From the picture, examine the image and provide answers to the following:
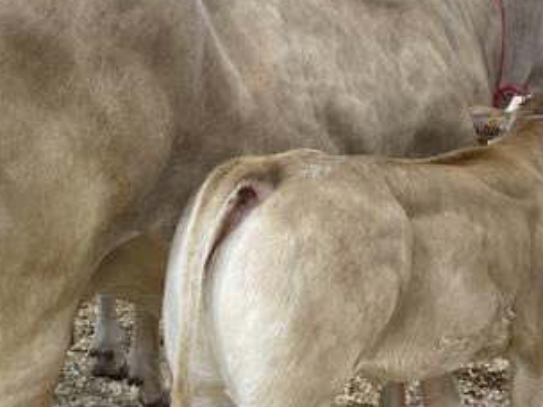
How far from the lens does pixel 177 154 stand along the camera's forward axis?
2220 mm

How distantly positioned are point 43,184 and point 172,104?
39cm

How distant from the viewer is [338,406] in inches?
157

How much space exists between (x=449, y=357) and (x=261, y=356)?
29.5 inches

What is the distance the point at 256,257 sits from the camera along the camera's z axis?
202 cm

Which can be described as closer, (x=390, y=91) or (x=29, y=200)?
(x=29, y=200)

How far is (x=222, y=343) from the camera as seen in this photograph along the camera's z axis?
2.08 meters

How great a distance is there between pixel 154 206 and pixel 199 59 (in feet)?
1.28

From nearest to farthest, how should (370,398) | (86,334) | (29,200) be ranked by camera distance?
(29,200) < (370,398) < (86,334)

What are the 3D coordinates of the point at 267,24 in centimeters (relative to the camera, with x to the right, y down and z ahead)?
(-1, -51, 247)

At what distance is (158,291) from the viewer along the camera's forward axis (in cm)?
253

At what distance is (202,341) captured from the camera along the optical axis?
84.1 inches

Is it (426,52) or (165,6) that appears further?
(426,52)

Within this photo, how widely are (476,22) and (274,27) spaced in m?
1.24

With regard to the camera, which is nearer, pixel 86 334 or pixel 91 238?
pixel 91 238

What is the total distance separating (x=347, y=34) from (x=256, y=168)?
87 centimetres

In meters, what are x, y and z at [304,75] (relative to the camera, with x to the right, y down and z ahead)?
(0.10, -0.37, 2.52)

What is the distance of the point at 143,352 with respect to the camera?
13.3 ft

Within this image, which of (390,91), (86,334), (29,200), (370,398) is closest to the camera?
(29,200)

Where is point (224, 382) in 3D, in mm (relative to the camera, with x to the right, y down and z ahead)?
(-117, 450, 2177)

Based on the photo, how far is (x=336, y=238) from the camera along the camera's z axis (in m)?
2.06

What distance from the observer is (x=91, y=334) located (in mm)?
5223

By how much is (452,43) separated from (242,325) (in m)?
1.63
